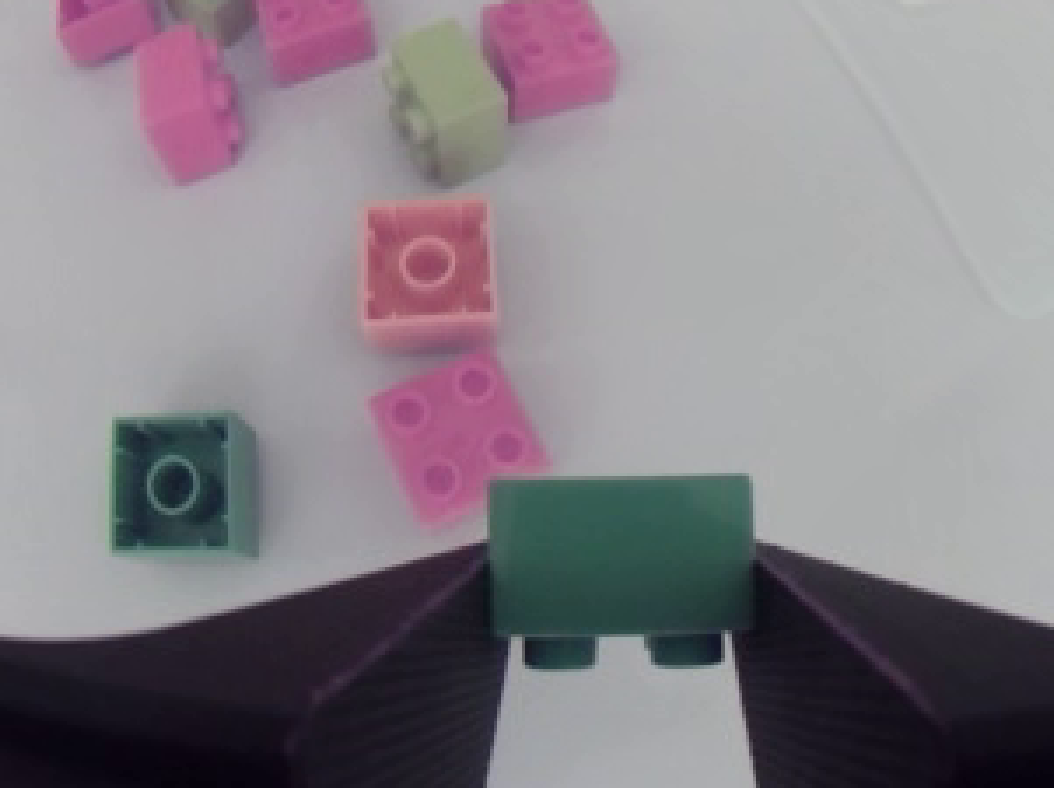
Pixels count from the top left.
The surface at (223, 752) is 5.7 inches above the table.
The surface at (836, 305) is 0.0 inches above the table.
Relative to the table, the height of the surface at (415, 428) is 0.8 inches.
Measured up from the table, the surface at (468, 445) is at 0.8 inches.
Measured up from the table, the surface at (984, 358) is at 0.0 inches.
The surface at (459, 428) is 0.8 inches above the table.
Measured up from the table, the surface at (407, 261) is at 0.8 inches.
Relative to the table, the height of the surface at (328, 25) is 0.7 inches.
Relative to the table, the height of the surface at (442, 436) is 0.8 inches.
